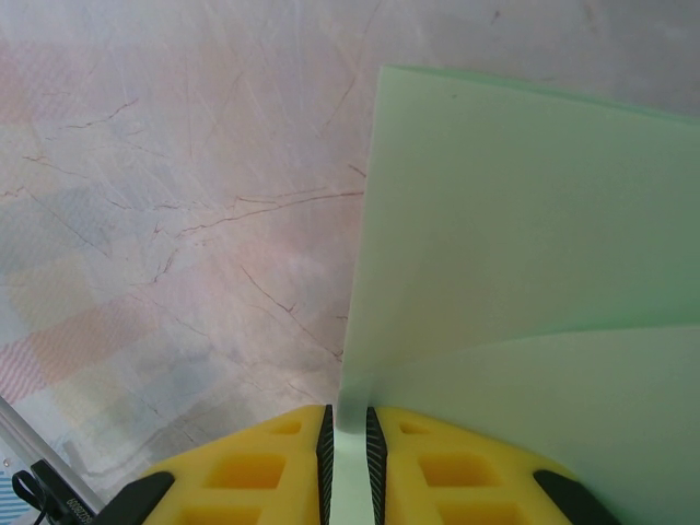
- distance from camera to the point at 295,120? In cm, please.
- 7.6 centimetres.
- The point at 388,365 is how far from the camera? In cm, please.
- 8.1 centimetres.
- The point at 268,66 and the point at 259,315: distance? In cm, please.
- 5.6 centimetres.
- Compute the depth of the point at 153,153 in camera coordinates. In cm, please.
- 10.6 centimetres.
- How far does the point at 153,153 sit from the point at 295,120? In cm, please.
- 4.9 centimetres.
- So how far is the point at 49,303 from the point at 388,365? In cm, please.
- 19.5 centimetres.
